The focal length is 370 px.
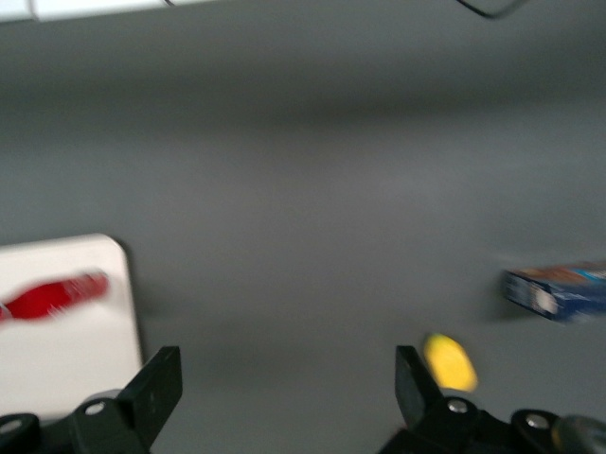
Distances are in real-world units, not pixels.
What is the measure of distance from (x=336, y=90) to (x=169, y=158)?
265 millimetres

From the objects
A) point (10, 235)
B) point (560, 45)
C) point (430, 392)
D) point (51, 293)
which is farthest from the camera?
point (10, 235)

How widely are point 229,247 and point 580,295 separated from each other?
458 millimetres

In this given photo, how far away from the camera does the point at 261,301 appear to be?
543 mm

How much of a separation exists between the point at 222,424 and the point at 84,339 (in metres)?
0.248

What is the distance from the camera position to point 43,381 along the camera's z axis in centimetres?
55.8

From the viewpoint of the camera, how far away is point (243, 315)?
1.786 feet

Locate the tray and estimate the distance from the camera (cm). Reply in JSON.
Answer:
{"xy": [57, 369], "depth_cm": 55.7}

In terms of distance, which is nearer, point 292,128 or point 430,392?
point 430,392

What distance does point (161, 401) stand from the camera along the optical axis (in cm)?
12.4

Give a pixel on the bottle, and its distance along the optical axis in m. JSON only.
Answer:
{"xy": [51, 297], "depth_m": 0.422}

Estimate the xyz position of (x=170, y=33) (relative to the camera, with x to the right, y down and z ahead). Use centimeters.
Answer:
(-20.2, -28.8, 53.5)

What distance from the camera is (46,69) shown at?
54.4 cm

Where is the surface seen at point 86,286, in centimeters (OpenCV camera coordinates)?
(-30.1, 8.0, 49.4)

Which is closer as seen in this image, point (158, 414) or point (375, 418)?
point (158, 414)

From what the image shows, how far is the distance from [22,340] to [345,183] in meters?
0.548

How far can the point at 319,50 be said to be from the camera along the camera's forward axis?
527mm

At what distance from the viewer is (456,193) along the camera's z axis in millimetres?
525

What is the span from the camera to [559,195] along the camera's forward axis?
51.9cm
